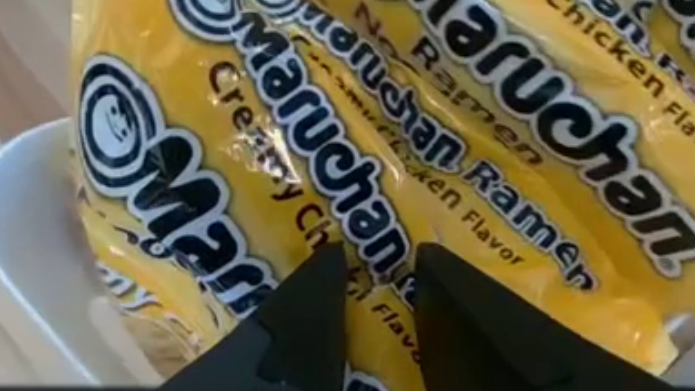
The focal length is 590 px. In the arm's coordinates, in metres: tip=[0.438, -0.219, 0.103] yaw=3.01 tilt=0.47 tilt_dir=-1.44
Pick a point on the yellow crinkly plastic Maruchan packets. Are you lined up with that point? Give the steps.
Yellow crinkly plastic Maruchan packets: pixel (466, 150)
Going straight down, the gripper lands at: (384, 267)
Offset right in the image: about 0.015 m
Offset up in the image: about 0.021 m
Image right, in the arm's axes = (cos(yaw), sin(yaw)) = (cos(3.01), sin(3.01)) = (-0.991, 0.131)
Image up, in the arm's axes = (-sin(yaw), cos(yaw)) = (-0.131, -0.991)
Move = offset right * image right + offset up * image up = 0.015 * (-0.991, 0.131) + 0.021 * (-0.131, -0.991) = (-0.018, -0.019) m
Target = tip + move = (0.438, -0.219) + (-0.018, -0.019) = (0.420, -0.238) m
Distance to move = sqrt((-0.018)^2 + (-0.019)^2) = 0.026 m
Lined up (within 0.02 m)? 0.026 >= 0.02, so no
